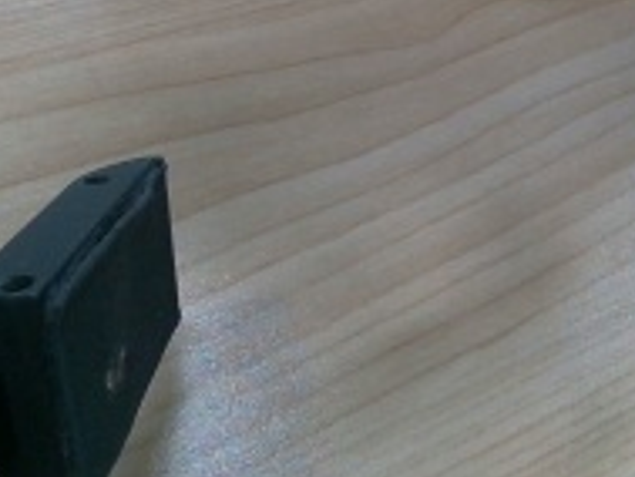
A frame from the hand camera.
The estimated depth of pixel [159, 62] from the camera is 15 cm.
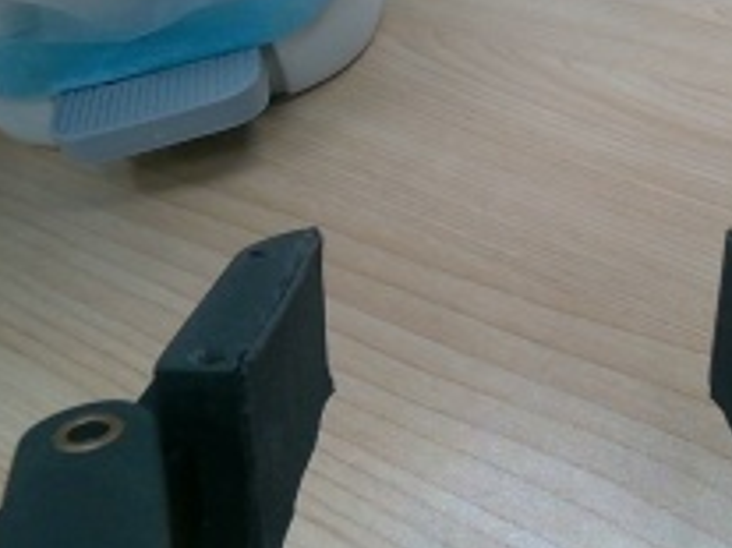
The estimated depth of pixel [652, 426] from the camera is 17 cm.
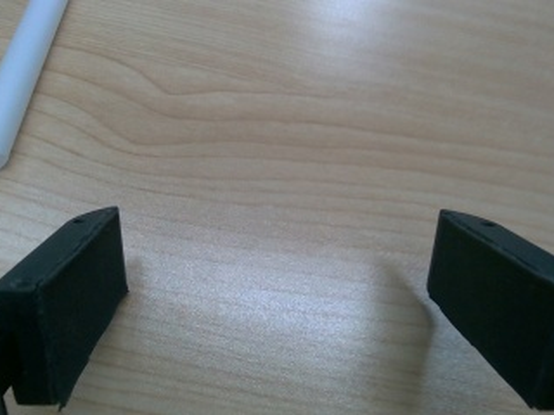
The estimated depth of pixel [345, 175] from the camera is 13 cm.
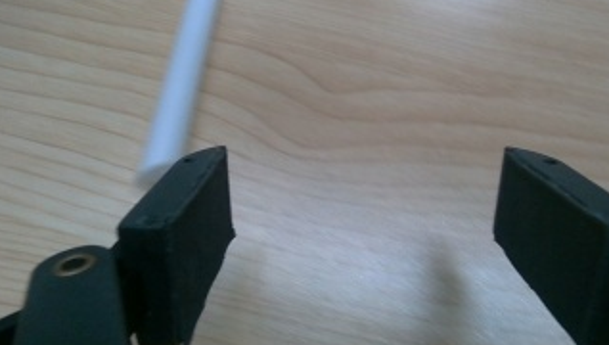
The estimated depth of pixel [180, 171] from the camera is 9 cm.
